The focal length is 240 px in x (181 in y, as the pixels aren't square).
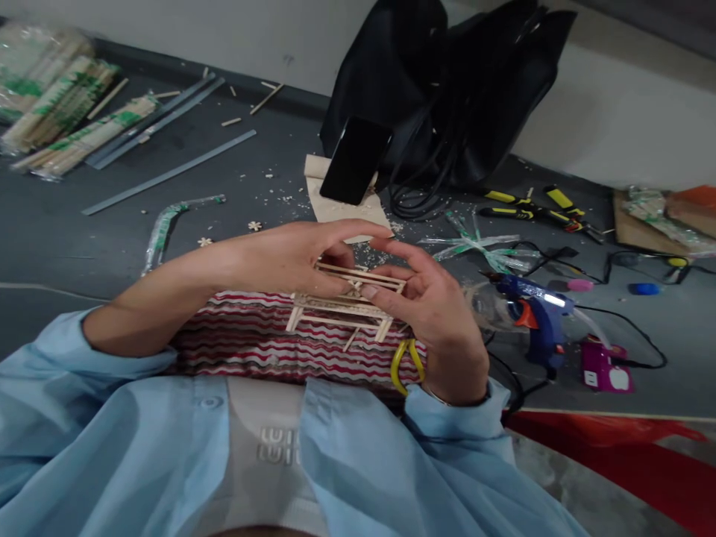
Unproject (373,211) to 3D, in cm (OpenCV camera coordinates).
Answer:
(2.4, -12.7, 39.9)

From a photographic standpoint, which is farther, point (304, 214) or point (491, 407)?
point (304, 214)

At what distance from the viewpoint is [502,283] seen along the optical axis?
0.27 meters

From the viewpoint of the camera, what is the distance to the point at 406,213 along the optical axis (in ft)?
1.38

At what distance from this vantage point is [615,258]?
1.868 feet

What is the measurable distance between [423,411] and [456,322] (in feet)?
0.57

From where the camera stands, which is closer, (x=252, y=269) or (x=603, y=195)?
(x=252, y=269)

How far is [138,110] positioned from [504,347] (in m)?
0.73

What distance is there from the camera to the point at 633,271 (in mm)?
579

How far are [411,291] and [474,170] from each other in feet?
1.07

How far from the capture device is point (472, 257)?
0.45 meters

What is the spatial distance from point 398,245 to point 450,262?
0.23 metres

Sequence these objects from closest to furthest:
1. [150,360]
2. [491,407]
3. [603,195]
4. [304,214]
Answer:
[150,360] → [491,407] → [304,214] → [603,195]

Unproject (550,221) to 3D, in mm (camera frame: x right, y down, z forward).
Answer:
(397, -131, 535)

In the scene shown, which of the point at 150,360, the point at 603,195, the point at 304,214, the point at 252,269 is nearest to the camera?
the point at 252,269

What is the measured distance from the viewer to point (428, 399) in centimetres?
27.6

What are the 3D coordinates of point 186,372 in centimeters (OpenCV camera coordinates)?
(-19.5, 15.6, 25.1)

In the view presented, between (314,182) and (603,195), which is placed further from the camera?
(603,195)

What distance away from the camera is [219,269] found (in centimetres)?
13.8

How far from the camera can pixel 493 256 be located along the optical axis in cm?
43.6

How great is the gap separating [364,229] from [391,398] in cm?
31.9

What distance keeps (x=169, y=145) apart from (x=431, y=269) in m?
0.45

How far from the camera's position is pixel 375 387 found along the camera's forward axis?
1.054 ft
